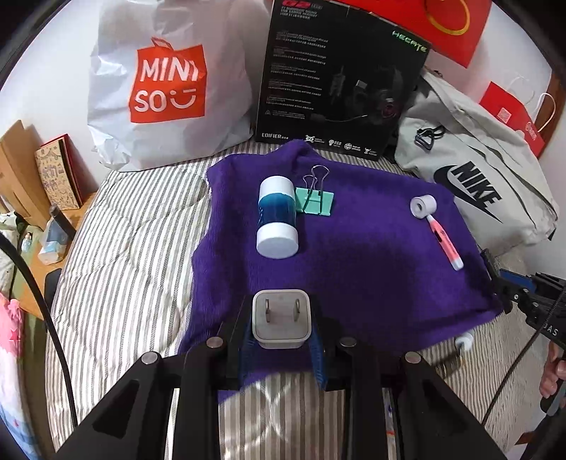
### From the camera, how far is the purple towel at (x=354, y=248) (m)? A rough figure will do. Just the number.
0.22

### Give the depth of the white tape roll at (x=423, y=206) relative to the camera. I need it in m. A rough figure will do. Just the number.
0.24

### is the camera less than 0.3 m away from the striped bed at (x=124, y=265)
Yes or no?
yes

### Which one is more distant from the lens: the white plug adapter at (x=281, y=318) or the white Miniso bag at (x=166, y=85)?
white Miniso bag

